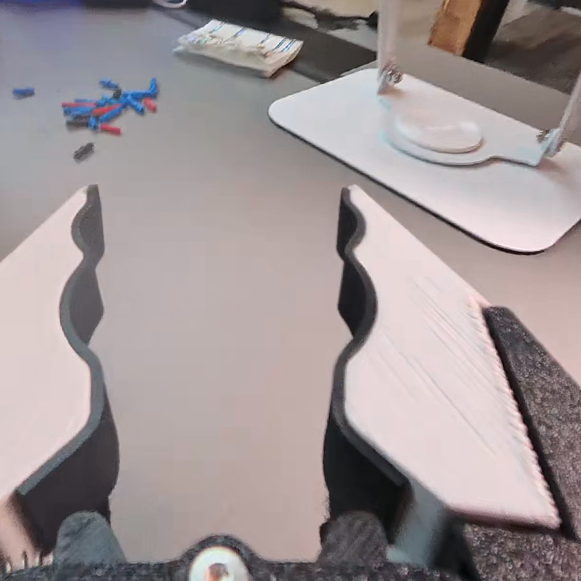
Operator: what depth is the surface at (122, 480) at
Robot: About 7.6 inches.
Operator: Is the distance from the camera to the surface at (264, 193) greater than the distance to the surface at (473, 124)? Write 1 for yes and 0 for no.
Robot: 0
Operator: When you look at this picture and think about how far things are from the camera, which would you say is nearer, the surface at (10, 295) or the surface at (559, 358)?
Robot: The surface at (10, 295).
Operator: Depth reading at the surface at (51, 462)?
Robot: About 2.6 inches.
Operator: depth from camera for the surface at (55, 72)
Robot: About 16.3 inches.
Operator: Distance from the surface at (264, 193) to the surface at (559, 358)?
Robot: About 7.1 inches.
